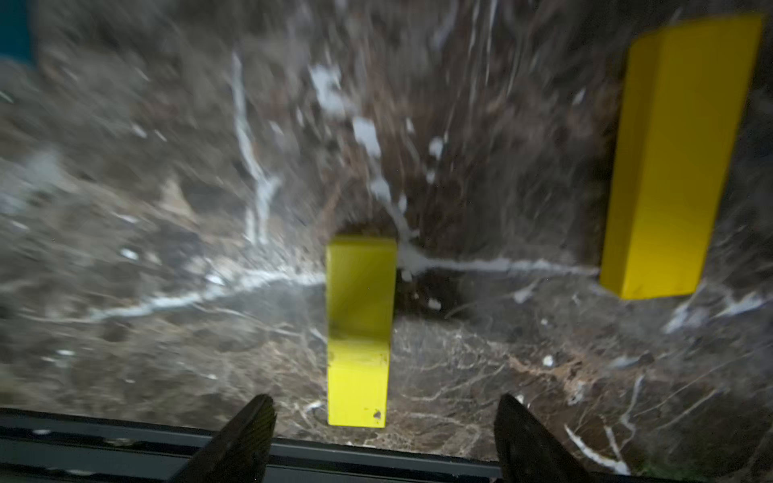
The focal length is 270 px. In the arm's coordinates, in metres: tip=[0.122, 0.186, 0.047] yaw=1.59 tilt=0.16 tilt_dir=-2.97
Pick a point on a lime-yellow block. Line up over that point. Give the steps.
Lime-yellow block: at (360, 329)
Going straight down, the gripper lands at: (386, 348)
Error right in the image ≈ -0.012 m
Error up in the image ≈ 0.009 m
Image right, in the arm's axes = (cos(yaw), sin(yaw)) = (cos(1.59), sin(1.59)) = (-0.019, 1.000)
Image up, in the arm's axes = (-sin(yaw), cos(yaw)) = (-1.000, -0.019)
Move = error right × image right + error up × image up = -0.012 × (-0.019, 1.000) + 0.009 × (-1.000, -0.019) = (-0.009, -0.012) m
Target = tip + move = (0.122, 0.186) + (-0.009, -0.012) = (0.113, 0.174) m
Length of the move = √((-0.009)² + (-0.012)²) = 0.015 m
Lined up already (within 0.02 m)? 0.015 < 0.02, so yes
